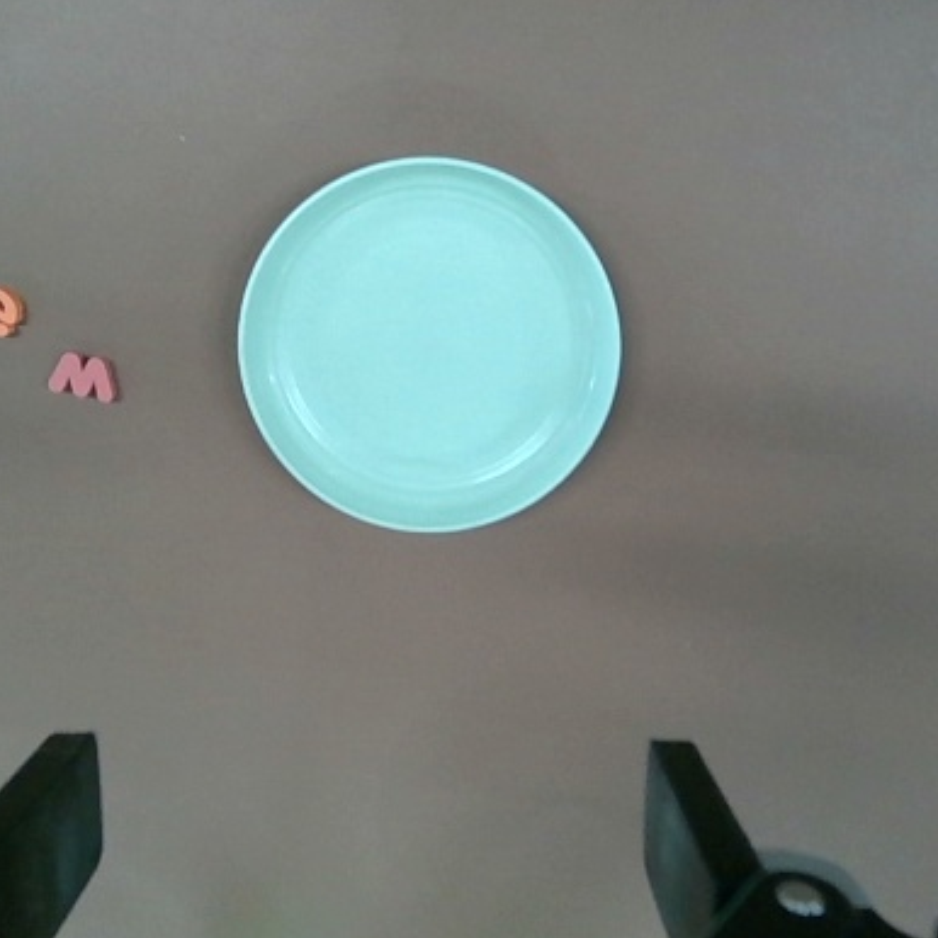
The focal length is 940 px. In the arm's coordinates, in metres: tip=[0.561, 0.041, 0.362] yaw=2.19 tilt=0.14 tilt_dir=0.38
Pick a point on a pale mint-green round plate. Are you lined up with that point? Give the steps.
Pale mint-green round plate: at (428, 329)
Where the gripper would land: (438, 364)
Error right in the picture ≈ -0.005 m
Error up in the picture ≈ 0.018 m
Picture right, in the arm's axes = (cos(yaw), sin(yaw)) = (cos(2.19), sin(2.19)) = (-0.580, 0.814)
Picture up, in the arm's axes = (-sin(yaw), cos(yaw)) = (-0.814, -0.580)
Move = error right × picture right + error up × picture up = -0.005 × (-0.580, 0.814) + 0.018 × (-0.814, -0.580) = (-0.012, -0.015) m
New position = tip + move = (0.561, 0.041) + (-0.012, -0.015) = (0.549, 0.026) m
Distance to move = √((-0.012)² + (-0.015)²) = 0.019 m
Lined up (within 0.02 m)? 0.019 < 0.02, so yes
